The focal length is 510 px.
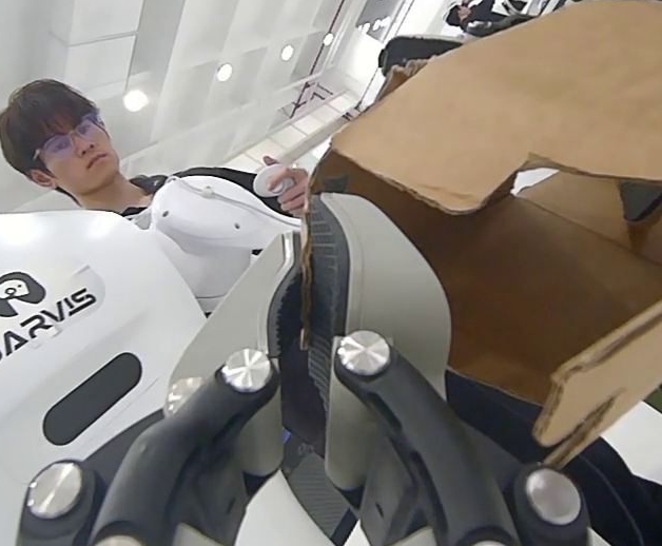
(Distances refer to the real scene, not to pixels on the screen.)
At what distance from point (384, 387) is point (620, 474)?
3.061ft

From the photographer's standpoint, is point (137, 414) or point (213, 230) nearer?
point (137, 414)

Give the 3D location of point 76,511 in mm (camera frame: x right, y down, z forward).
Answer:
(-34, 31, 69)

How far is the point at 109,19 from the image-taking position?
3269 mm

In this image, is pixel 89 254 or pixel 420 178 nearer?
pixel 420 178

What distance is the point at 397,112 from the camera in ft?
0.368

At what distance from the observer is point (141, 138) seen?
431.5cm

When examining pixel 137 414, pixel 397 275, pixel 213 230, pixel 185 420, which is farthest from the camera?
pixel 213 230

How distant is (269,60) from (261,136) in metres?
0.916

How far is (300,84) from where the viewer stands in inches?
236.45

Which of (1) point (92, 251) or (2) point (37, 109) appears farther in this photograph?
(2) point (37, 109)

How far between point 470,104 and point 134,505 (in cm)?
9.6

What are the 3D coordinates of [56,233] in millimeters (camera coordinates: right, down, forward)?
(-199, -30, 357)

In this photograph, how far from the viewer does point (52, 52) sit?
3.171 meters

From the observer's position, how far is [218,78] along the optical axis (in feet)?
15.726

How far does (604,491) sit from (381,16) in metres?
6.014

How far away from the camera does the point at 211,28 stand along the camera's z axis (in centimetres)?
434.0

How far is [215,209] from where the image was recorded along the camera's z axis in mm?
504

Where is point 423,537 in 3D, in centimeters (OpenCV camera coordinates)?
(1.1, 3.3, 6.5)

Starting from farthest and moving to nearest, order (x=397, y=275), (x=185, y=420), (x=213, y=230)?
(x=213, y=230) > (x=397, y=275) > (x=185, y=420)

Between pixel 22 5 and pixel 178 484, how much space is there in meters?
3.711

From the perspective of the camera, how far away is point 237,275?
0.534 metres

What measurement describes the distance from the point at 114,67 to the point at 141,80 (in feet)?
1.518
